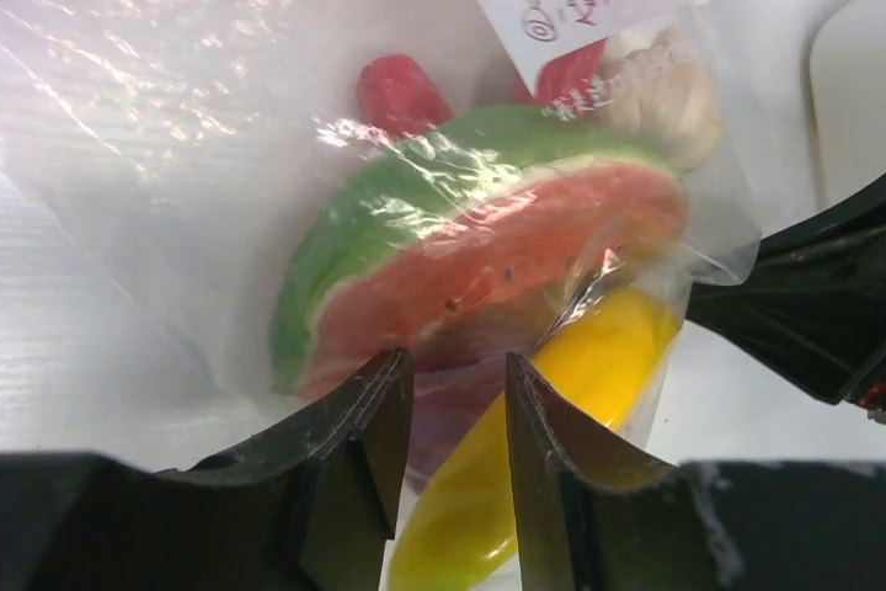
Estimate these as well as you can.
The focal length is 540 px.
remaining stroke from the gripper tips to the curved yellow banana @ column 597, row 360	0.9 centimeters
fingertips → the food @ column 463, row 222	3.8 centimeters
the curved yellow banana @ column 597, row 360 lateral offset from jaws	right by 4.3 centimeters
